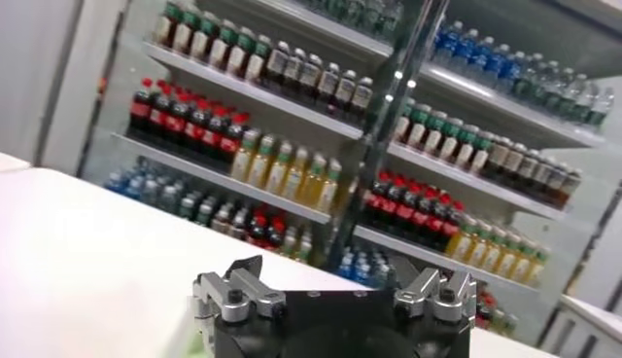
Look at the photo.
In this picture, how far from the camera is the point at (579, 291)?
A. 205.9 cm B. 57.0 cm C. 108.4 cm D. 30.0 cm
A
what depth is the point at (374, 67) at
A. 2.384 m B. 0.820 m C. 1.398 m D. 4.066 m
C
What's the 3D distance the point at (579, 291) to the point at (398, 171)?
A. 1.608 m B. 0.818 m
A
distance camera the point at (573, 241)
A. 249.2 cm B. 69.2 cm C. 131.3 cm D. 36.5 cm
C
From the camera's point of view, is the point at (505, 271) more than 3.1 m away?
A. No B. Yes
A
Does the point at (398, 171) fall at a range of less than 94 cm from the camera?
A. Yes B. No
B
